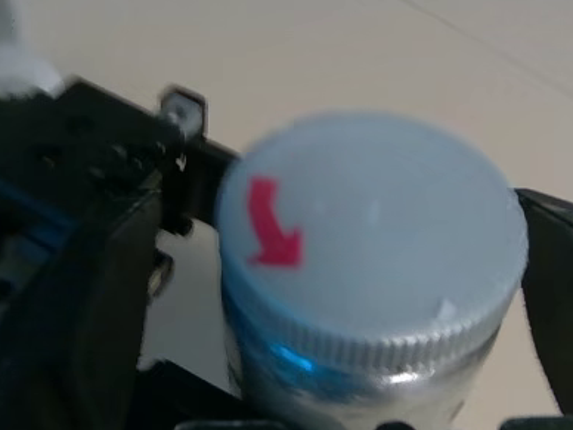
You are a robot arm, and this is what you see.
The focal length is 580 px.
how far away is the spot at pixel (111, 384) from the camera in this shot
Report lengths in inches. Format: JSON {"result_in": 3.6}
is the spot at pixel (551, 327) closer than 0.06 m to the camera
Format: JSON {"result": false}
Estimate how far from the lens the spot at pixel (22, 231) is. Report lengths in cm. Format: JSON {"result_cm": 13.2}
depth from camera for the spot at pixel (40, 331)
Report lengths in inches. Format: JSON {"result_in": 3.2}
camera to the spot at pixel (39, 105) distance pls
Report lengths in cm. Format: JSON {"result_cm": 15.1}
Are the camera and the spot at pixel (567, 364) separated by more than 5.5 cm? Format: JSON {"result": true}
